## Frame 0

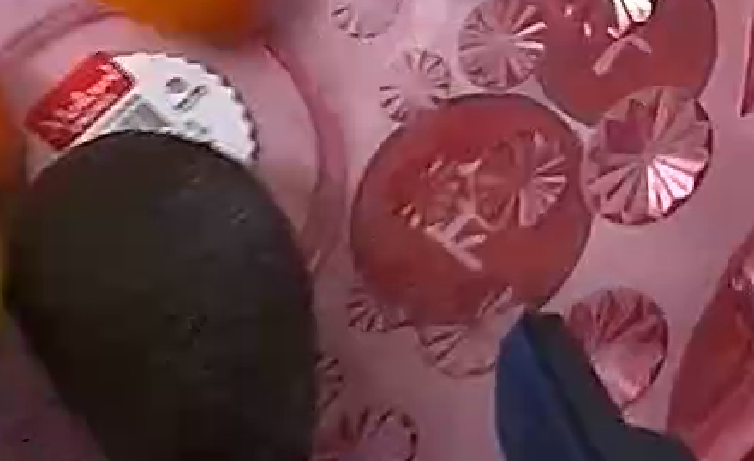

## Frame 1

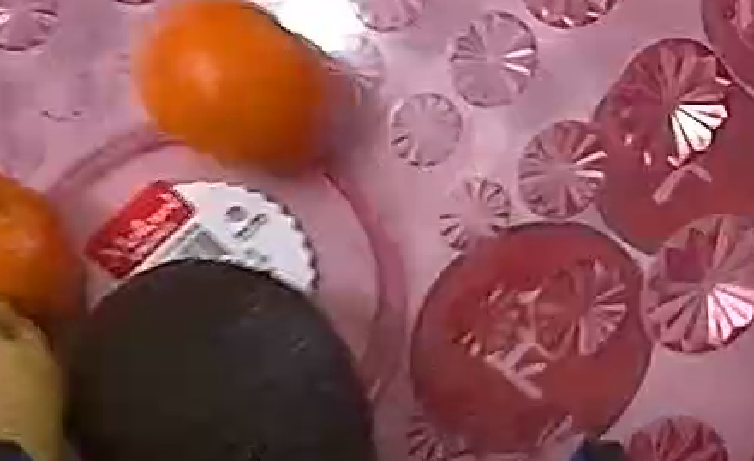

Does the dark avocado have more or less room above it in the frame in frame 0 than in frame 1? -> Less
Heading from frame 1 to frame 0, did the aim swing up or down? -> Down
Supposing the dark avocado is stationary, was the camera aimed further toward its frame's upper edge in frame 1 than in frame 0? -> Yes
